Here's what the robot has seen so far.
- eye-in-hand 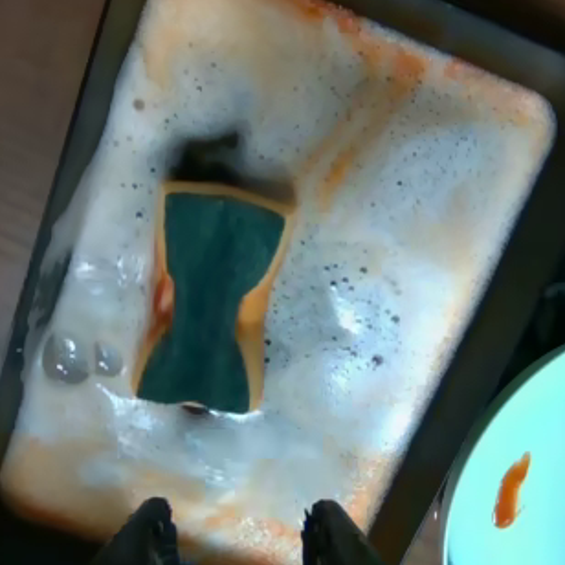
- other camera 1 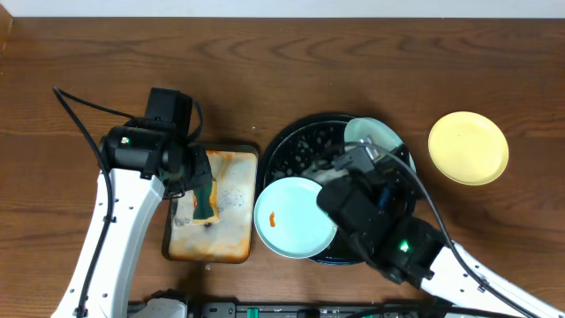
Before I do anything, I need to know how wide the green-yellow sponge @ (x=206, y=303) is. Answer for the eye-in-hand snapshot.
4.6 cm
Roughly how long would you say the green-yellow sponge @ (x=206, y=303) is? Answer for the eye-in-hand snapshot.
9.0 cm
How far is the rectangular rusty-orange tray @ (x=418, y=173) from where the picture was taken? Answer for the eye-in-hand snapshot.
24.9 cm
